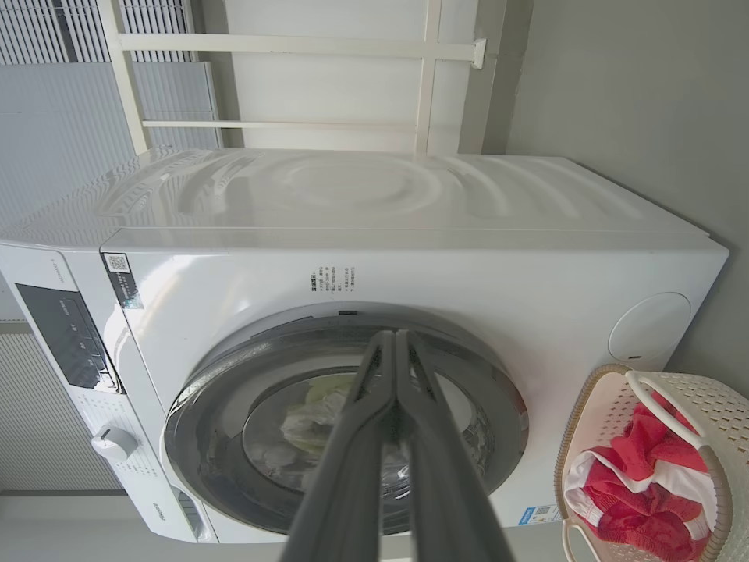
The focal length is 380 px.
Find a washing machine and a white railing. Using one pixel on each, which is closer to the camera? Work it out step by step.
Washing machine: at (212, 275), depth ≈ 37.1 cm
White railing: at (427, 49), depth ≈ 90.6 cm
Depths: 37.1 < 90.6
Answer: washing machine
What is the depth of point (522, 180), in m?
0.58
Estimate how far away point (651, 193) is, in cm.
52.1
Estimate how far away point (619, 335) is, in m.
0.45
